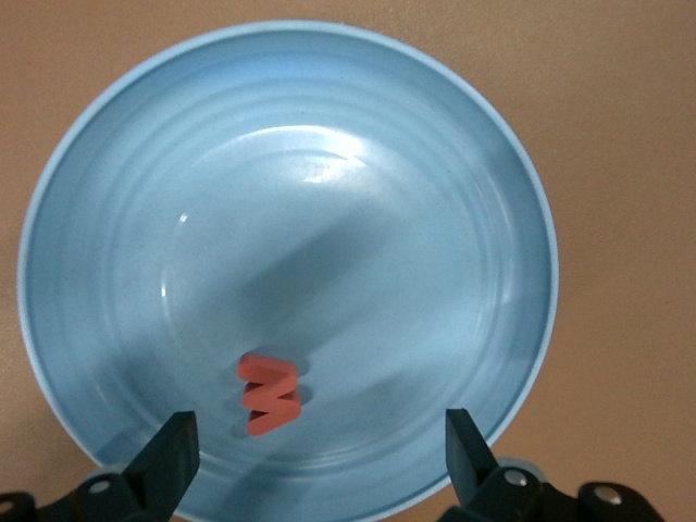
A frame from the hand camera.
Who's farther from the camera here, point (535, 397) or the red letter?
point (535, 397)
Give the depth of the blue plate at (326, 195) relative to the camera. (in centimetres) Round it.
17 cm
